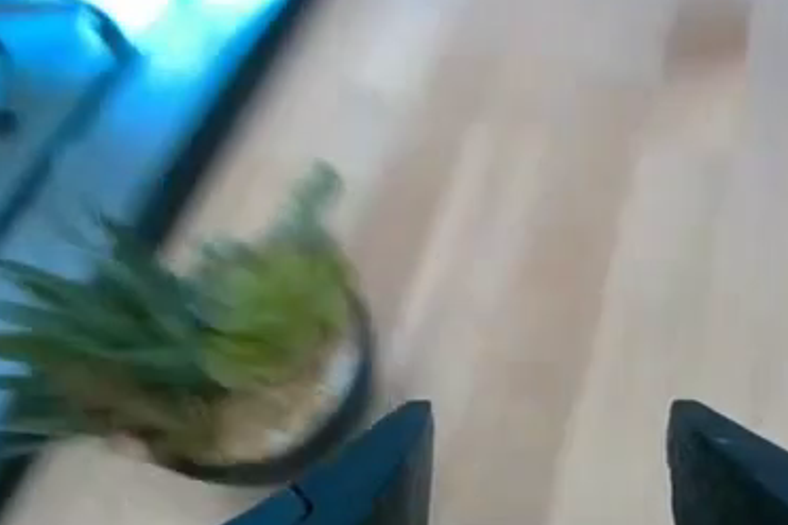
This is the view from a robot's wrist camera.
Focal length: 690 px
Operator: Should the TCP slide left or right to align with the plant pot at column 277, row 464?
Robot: left
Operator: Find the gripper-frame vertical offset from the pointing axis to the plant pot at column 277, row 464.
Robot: down: 8.9 cm
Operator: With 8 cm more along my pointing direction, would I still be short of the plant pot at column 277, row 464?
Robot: yes
